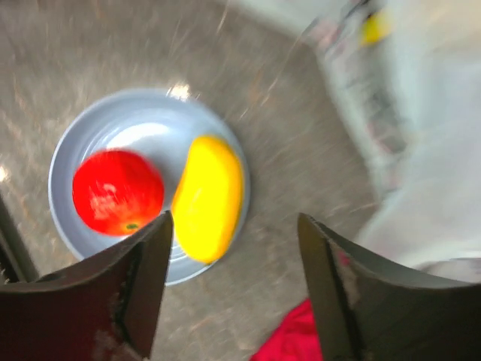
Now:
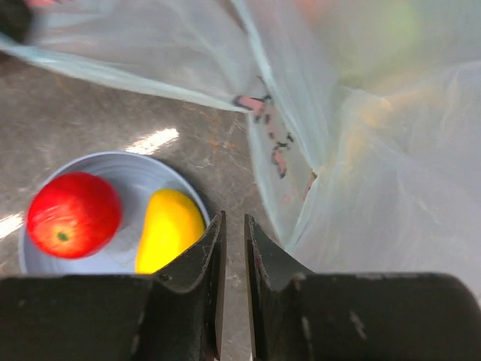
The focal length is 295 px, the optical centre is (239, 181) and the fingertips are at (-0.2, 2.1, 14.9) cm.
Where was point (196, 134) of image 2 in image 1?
[237, 85]
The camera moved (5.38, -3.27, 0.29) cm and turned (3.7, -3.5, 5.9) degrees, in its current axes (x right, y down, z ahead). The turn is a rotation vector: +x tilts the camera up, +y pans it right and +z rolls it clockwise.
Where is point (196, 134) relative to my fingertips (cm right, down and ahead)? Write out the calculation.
Match in image 1: (237, 85)
Lens distortion: small
With the camera's turn undone = (237, 85) rotated by (-3.7, 3.5, -5.9) degrees = (246, 105)
Parallax in x = 246 − 196 = 50 px
Pixels from centre = 246 − 239 = 7 px
Depth = (focal length × move right − pixels from centre × move ahead) ÷ parallax = (295 × 5.38 − 7 × 0.29) ÷ 50 = (1587.1 − 2.03) ÷ 50 = 1585.07 ÷ 50 = 31.7 cm
Right of the camera = (x − centre x) × depth ÷ focal length = (196 − 239) × 31.7 ÷ 295 = -4.6 cm
Down from the camera = (y − centre y) × depth ÷ focal length = (134 − 181) × 31.7 ÷ 295 = -5.1 cm
Offset = (right, down, depth) − fingertips = (-4.6, -5.1, 31.7) − (-0.2, 2.1, 14.9) = (-4.4, -7.2, 16.8) cm
Between the fingers? no
